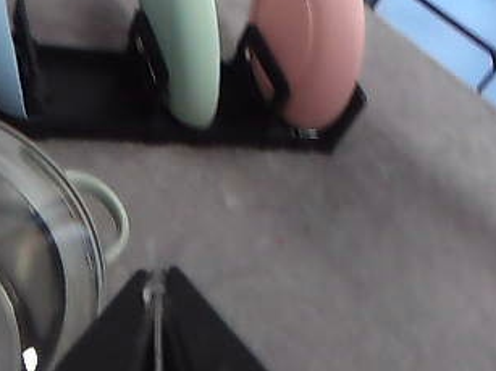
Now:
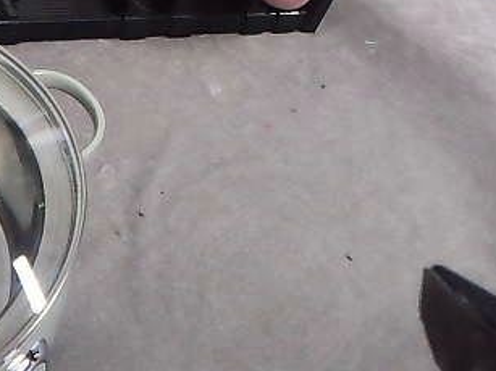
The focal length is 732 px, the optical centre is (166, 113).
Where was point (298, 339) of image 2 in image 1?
out of view
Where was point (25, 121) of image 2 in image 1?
[55, 224]
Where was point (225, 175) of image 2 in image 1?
[235, 288]
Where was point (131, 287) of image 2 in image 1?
out of view
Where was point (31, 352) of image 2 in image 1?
out of view
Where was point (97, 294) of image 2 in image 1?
out of view
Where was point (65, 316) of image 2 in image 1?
out of view
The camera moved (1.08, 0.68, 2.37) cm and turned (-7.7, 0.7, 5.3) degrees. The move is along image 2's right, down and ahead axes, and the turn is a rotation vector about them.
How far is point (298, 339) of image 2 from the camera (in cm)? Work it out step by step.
In image 1: out of view, so can't triangulate
Depth by eye ≈ 51.0 cm
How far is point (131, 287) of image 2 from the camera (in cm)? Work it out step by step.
In image 1: out of view, so can't triangulate
Depth by eye ≈ 50.3 cm
